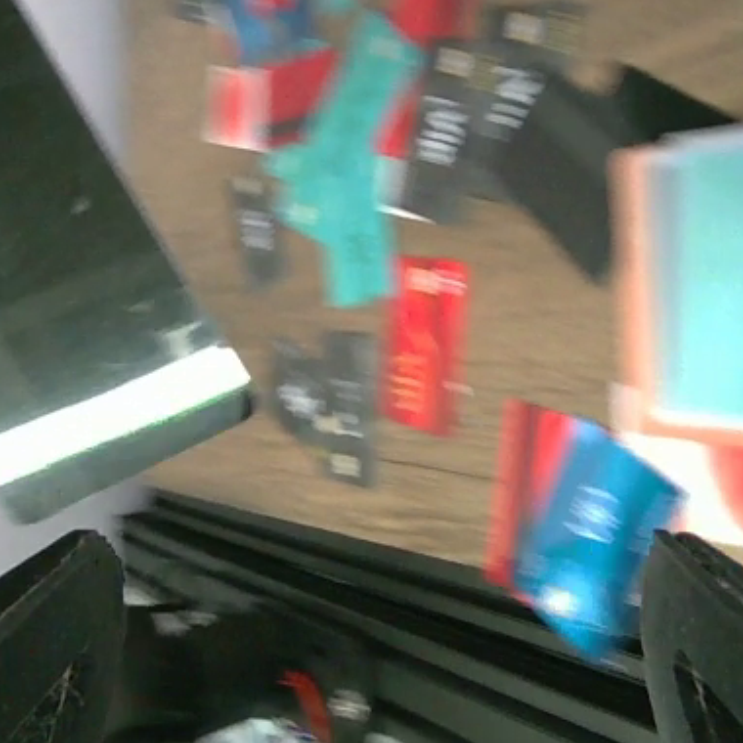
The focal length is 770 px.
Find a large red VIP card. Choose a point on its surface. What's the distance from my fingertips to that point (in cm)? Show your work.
Where the fingertips would meet: at (382, 580), depth ≈ 9.5 cm
Large red VIP card: at (433, 286), depth ≈ 37.6 cm
Forward = object depth - fingertip depth = 37.6 - 9.5 = 28.1 cm
Right of the fingertips ≈ 3.0 cm
Down from the fingertips ≈ -4.3 cm
Straight-line distance = √(forward² + right² + down²) = √(28.1² + 3.0² + (-4.3)²) = 28.6 cm
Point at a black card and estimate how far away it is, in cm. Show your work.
Position in the image: (349, 460)
Edges: (348, 481), (351, 333)
Size in pixels = √((351 - 348)² + (481 - 333)²) = 148 px
True size ≈ 8.4 cm
Distance = focal length · true size / size in pixels = 770 · 8.4 / 148 = 43.7 cm
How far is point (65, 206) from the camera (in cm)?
11.0
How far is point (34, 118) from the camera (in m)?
0.11
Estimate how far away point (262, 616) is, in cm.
48.0
